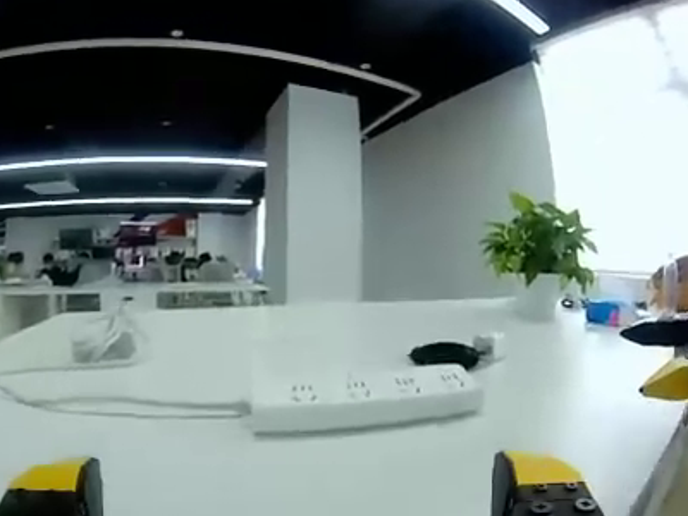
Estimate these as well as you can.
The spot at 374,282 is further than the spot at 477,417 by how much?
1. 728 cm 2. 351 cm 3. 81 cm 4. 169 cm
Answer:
2. 351 cm
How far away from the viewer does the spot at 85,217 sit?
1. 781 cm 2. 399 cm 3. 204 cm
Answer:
2. 399 cm
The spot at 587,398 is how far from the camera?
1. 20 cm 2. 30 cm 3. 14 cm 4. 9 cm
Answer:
2. 30 cm
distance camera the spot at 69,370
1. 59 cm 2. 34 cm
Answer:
2. 34 cm
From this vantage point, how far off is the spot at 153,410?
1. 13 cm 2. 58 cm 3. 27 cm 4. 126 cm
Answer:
3. 27 cm
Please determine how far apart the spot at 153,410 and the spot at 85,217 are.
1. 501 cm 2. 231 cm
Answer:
1. 501 cm
